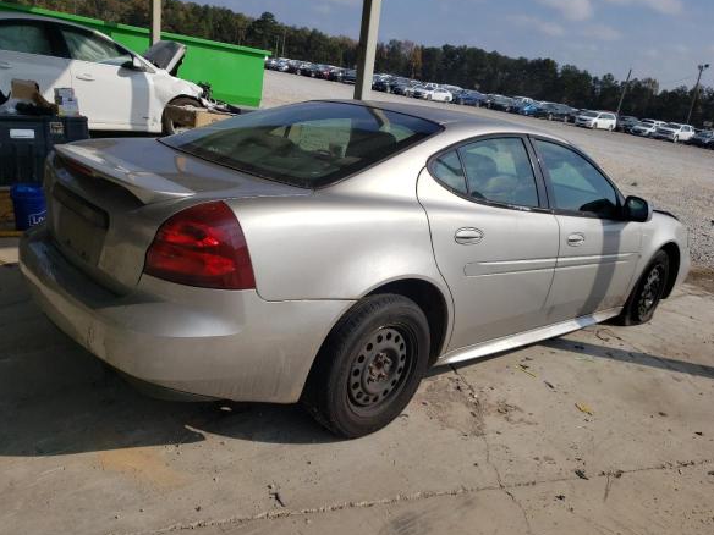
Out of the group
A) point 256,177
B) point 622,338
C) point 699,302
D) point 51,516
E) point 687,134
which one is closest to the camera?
point 51,516

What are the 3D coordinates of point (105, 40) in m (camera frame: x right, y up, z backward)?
(-3.34, 3.01, -8.33)

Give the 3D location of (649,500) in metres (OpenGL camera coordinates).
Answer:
(1.35, -1.07, -2.90)

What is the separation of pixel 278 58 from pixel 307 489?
80367 millimetres

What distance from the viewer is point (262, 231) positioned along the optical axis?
7.75 feet

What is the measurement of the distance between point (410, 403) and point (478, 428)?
1.27 ft

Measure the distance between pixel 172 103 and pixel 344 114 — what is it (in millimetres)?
6157

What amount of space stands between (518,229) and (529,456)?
1.18 m

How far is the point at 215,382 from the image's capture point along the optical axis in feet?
7.96

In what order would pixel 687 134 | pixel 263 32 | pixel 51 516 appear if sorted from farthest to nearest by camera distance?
pixel 263 32, pixel 687 134, pixel 51 516

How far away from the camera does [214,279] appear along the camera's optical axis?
2.31m

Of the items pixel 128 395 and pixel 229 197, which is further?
pixel 128 395

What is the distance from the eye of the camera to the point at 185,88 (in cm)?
898

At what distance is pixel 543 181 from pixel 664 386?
163 centimetres

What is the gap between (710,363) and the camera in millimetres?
4652

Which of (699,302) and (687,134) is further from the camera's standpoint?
(687,134)

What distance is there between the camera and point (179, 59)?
9468 mm

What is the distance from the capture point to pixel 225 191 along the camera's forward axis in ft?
8.18

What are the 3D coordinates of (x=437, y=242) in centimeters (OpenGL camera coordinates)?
(37, 12, -294)

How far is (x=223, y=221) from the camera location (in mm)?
2311

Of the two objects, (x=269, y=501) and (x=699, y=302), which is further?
(x=699, y=302)

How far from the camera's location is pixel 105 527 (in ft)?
7.38

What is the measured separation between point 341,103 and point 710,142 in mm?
53280
